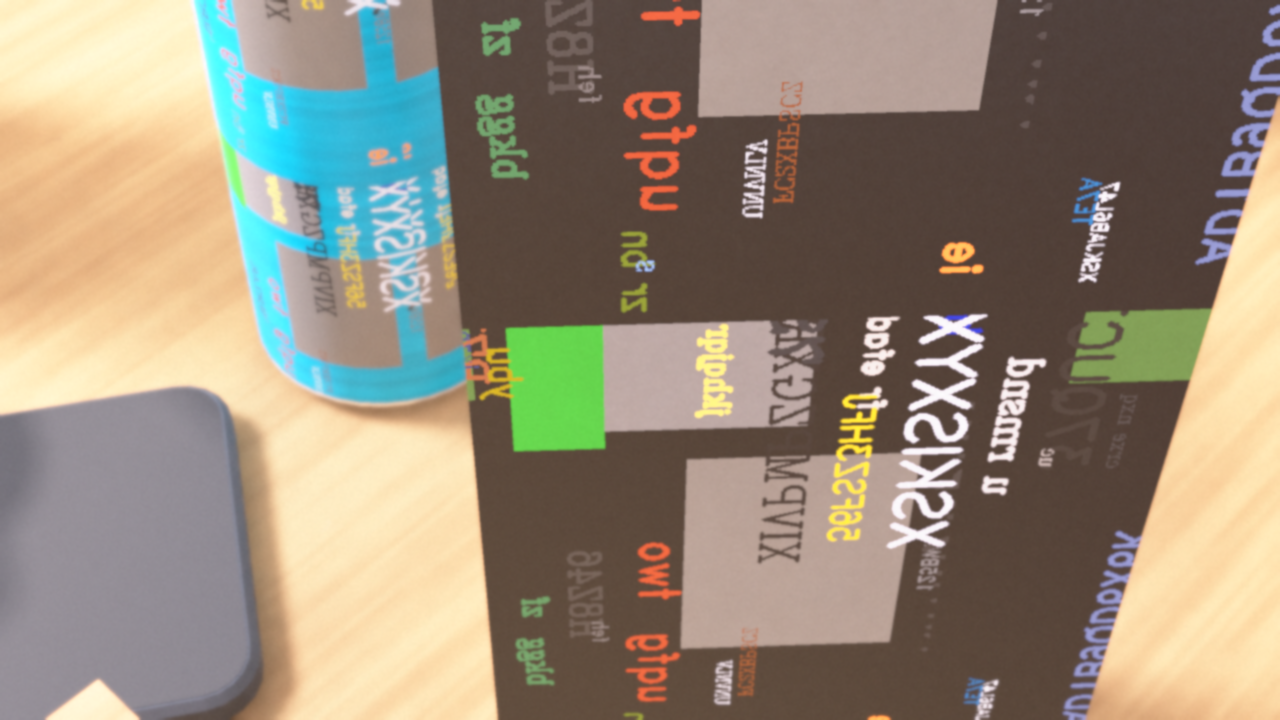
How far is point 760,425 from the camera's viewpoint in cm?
21.2

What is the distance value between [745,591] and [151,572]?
168 millimetres

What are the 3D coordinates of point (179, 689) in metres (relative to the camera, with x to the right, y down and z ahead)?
(-0.079, 0.057, 0.352)

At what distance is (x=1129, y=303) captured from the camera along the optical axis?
20.1 cm

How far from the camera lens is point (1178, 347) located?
0.206m

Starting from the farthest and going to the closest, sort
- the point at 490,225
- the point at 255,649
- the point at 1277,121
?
the point at 1277,121, the point at 255,649, the point at 490,225

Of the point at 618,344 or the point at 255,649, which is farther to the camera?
the point at 255,649

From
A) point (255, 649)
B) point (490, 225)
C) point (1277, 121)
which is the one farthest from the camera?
point (1277, 121)

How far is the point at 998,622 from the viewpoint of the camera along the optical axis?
0.241 metres

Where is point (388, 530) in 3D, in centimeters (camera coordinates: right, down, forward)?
(-4.7, 3.2, 38.5)

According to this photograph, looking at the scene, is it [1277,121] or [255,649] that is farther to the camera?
[1277,121]

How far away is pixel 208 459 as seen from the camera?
38.6cm

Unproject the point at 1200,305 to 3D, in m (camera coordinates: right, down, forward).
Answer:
(0.055, -0.005, 0.201)

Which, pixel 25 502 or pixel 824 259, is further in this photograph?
pixel 25 502

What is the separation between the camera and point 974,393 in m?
0.210

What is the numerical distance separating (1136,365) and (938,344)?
2.1 cm

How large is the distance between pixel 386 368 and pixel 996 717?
0.557 ft

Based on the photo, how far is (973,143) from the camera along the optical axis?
18.4cm

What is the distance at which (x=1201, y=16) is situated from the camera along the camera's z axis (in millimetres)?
174

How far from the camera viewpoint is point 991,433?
0.705 feet

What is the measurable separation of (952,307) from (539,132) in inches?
1.82

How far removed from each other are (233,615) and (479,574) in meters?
0.046

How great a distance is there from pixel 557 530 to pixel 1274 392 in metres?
0.229
